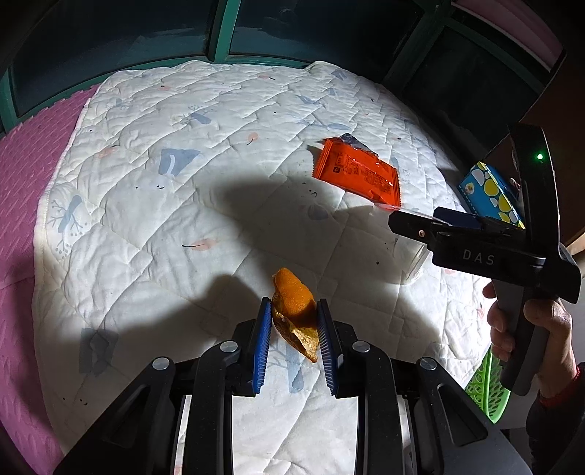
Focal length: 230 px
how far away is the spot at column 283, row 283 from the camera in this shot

roughly 12 cm

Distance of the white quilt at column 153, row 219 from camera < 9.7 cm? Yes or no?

no

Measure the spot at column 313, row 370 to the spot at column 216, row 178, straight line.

roughly 19 cm

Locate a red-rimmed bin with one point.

not visible

